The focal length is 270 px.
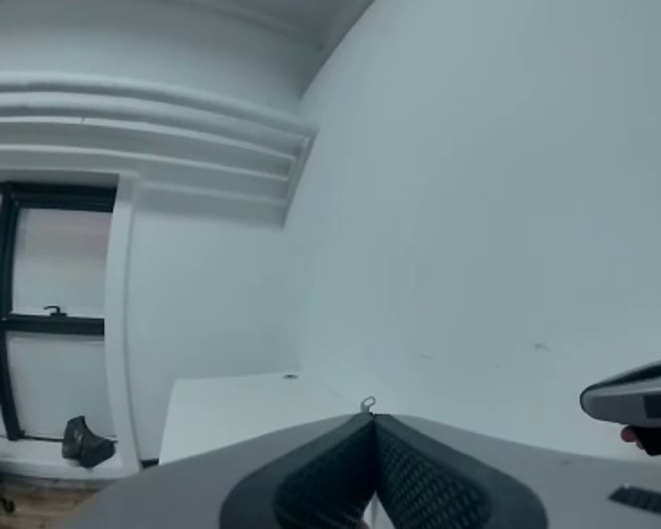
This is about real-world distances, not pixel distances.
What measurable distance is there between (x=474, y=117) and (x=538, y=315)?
469mm

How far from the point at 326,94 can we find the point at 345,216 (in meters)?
0.884

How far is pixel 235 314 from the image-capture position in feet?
5.498

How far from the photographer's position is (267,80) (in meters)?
1.747

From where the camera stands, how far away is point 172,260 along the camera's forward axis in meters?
1.543

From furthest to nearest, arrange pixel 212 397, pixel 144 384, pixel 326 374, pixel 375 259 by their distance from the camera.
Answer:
1. pixel 144 384
2. pixel 326 374
3. pixel 212 397
4. pixel 375 259

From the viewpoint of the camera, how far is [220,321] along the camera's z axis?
1.630m

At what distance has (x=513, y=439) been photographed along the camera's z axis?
0.365m

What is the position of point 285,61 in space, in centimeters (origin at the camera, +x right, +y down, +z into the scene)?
(-38.7, -155.1, 181.4)

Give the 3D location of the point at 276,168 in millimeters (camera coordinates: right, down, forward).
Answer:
(-386, -669, 1853)

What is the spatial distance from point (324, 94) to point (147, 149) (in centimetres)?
113.1

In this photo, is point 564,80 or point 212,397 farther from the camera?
point 212,397

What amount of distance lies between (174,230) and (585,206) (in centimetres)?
184.7

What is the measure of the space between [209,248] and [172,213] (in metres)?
0.315

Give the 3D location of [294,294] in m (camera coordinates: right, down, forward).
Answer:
(-0.207, 0.169, 1.519)

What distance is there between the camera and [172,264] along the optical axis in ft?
5.057

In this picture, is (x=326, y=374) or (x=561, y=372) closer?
(x=561, y=372)

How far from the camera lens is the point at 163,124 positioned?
1.308 metres

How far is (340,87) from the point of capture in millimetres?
1262

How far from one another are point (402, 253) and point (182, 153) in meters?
1.594

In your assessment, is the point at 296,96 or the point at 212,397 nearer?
the point at 212,397

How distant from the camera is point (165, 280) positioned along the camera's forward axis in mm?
1515

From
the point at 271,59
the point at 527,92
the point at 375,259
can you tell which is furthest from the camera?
the point at 271,59
